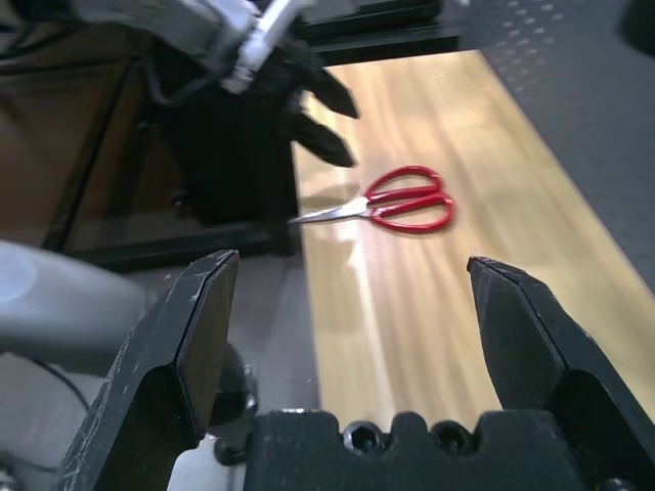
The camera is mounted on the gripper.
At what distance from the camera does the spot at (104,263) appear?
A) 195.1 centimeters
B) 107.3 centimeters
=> B
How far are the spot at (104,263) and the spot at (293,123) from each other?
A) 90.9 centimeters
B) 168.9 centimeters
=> A
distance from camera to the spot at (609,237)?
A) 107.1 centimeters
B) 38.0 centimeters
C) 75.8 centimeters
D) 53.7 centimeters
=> B
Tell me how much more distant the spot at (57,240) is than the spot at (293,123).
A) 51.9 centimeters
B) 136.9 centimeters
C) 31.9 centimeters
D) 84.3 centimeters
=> D
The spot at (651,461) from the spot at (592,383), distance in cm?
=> 1.5 centimeters
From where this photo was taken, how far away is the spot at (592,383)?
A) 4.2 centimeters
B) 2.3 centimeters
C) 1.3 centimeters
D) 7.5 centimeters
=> D
